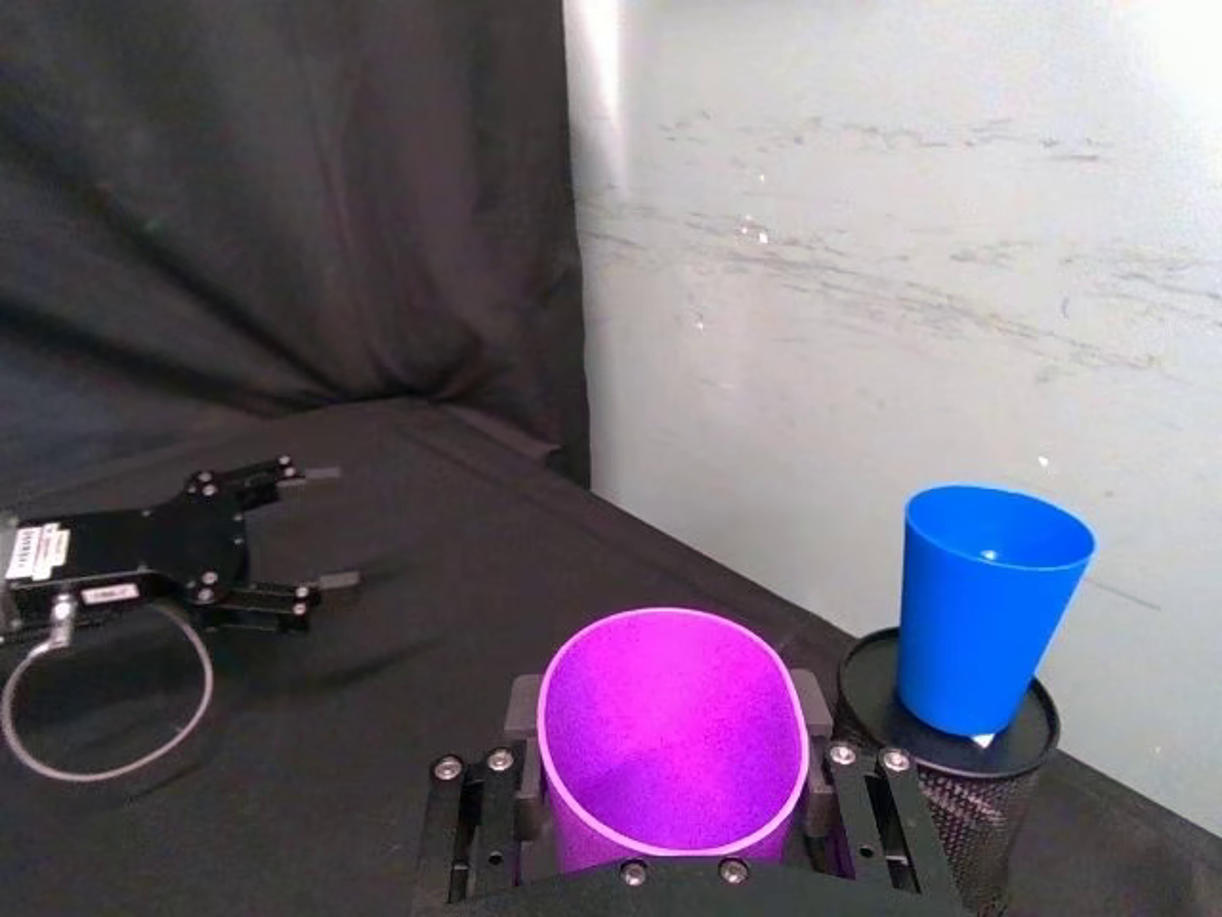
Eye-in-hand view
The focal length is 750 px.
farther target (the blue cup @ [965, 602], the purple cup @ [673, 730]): The blue cup
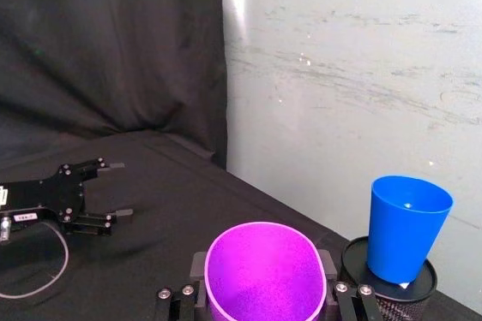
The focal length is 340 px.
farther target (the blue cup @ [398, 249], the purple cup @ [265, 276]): The blue cup
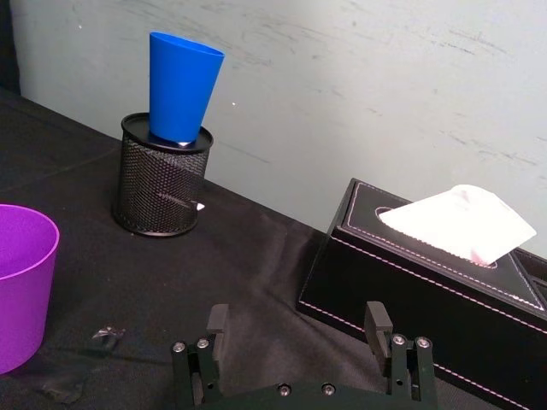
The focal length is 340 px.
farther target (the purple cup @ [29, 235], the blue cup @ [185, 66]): The blue cup
